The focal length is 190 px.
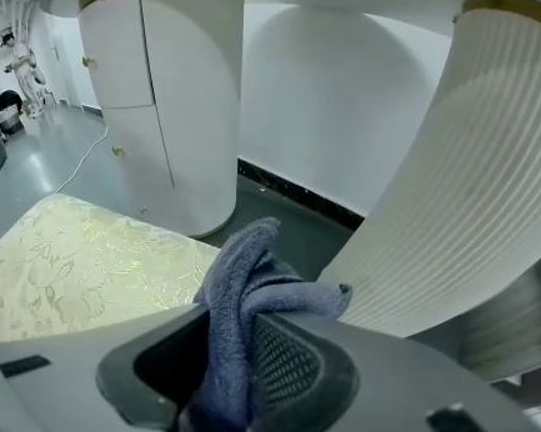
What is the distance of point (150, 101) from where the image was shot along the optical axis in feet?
0.941

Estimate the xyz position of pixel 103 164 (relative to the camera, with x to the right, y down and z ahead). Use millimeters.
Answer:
(-1046, -340, 891)

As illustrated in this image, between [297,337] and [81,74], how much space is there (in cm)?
270.9

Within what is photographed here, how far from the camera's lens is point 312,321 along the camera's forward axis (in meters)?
0.086

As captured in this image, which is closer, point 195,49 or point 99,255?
point 99,255

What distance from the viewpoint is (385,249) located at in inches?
12.92

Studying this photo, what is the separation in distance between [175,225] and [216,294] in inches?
21.41

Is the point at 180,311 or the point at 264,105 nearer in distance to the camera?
the point at 180,311

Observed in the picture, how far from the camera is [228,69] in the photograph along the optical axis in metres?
0.348

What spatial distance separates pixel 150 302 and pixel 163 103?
36.4cm

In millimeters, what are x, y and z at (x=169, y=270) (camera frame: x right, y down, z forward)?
(-84, 47, 141)

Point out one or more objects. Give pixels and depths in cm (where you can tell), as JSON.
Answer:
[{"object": "ribbed panel", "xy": [475, 181]}, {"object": "cabinet", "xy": [161, 84], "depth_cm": 27.4}]

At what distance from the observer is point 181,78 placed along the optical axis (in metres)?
0.286

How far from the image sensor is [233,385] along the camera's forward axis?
0.083 m

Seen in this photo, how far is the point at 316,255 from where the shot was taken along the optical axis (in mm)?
723

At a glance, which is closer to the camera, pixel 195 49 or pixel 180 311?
pixel 180 311

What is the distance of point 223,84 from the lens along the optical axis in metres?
0.360

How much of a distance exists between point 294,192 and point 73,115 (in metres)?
2.820
